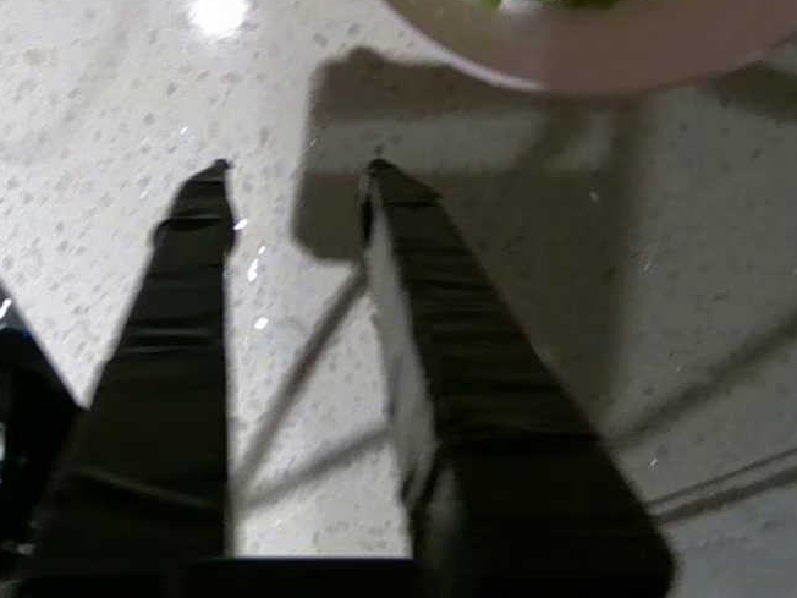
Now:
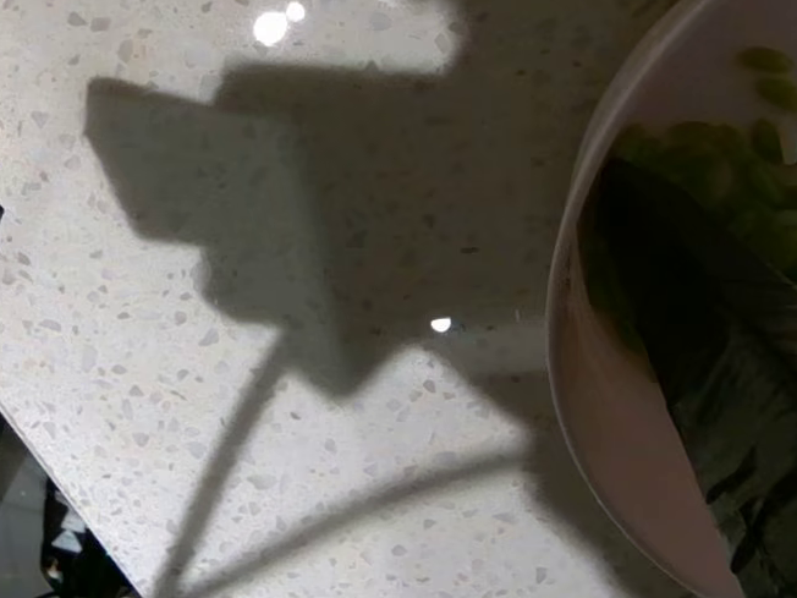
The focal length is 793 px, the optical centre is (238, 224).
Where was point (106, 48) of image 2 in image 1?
out of view
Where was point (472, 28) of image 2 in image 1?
out of view
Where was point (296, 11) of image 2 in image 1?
out of view
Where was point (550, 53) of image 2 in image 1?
out of view
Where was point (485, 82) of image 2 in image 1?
out of view
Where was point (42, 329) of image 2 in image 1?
out of view
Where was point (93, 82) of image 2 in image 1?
out of view
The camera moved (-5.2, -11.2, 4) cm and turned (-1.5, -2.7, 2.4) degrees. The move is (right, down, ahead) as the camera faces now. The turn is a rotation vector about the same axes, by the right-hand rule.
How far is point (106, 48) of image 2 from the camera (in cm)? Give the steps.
In image 1: out of view, so can't triangulate
Depth by eye ≈ 14.7 cm
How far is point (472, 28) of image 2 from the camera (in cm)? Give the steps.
In image 1: out of view, so can't triangulate
Depth by eye ≈ 13.2 cm
